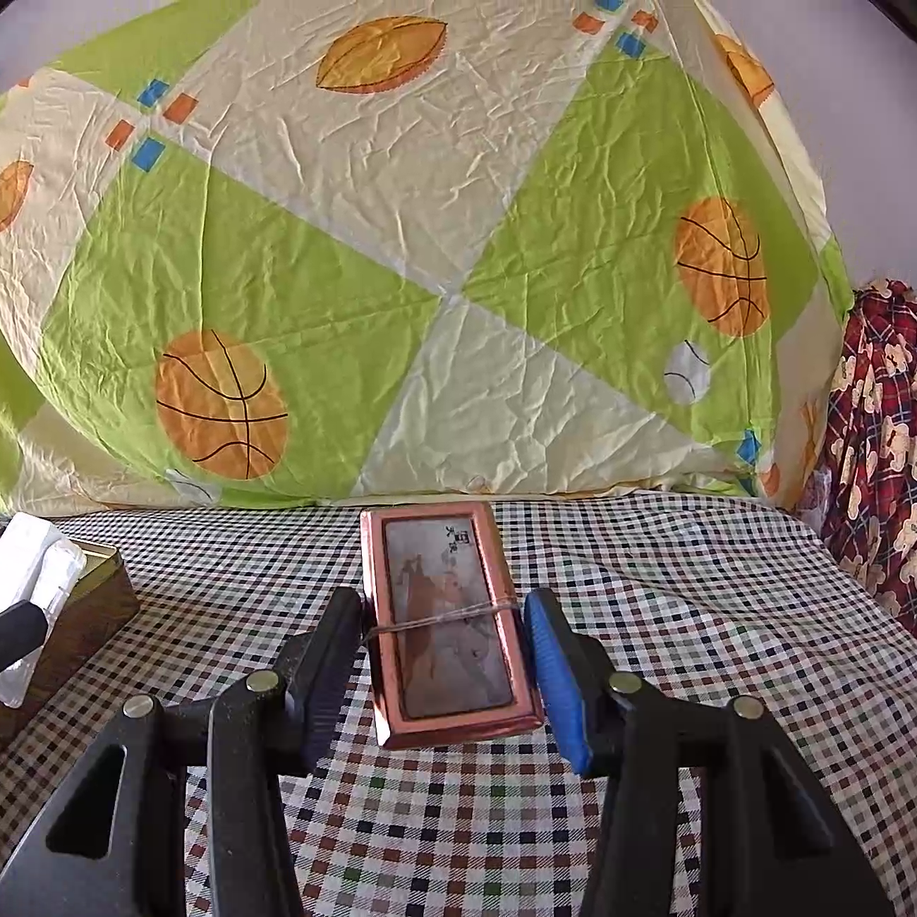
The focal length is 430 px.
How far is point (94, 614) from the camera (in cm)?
22.9
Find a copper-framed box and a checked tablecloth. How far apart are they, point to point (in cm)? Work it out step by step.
Copper-framed box: at (447, 632), depth: about 10.9 cm
Checked tablecloth: at (682, 634), depth: about 23.6 cm
Gap in the image plane: about 16.4 cm
Depth gap = 23.6 - 10.9 = 12.7 cm
Total distance = sqrt(gap in the image plane^2 + depth gap^2) = sqrt(16.4^2 + 12.7^2) = 20.7 cm
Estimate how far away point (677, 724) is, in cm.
6.1
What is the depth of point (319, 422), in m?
0.402
